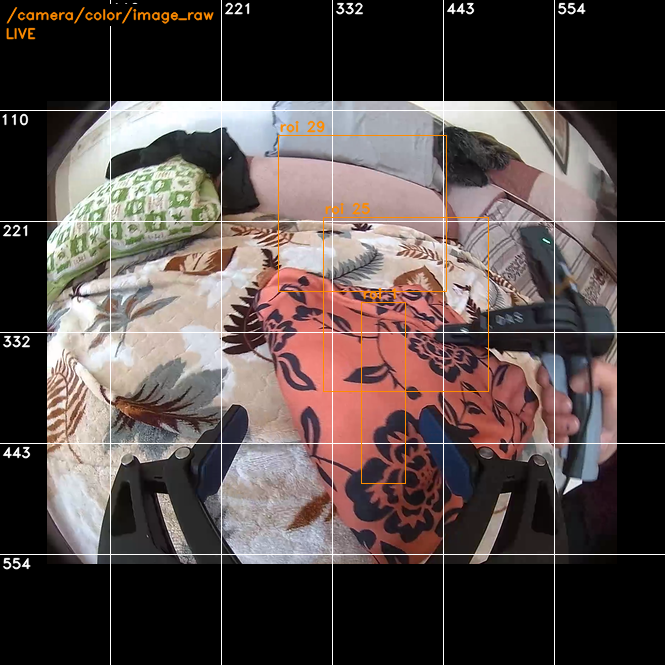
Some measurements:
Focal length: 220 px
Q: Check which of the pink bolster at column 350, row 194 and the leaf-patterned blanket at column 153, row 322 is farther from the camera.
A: pink bolster
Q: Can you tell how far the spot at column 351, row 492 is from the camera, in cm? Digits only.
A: 9.8
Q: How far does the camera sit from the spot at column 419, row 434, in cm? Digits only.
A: 11.9
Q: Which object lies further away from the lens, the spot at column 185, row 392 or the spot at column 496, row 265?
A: spot at column 496, row 265
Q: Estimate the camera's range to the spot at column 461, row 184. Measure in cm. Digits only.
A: 61.2
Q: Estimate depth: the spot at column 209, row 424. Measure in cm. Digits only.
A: 13.5
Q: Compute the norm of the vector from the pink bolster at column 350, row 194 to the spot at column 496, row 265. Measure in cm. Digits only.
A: 52.0
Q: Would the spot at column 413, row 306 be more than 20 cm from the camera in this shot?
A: Yes
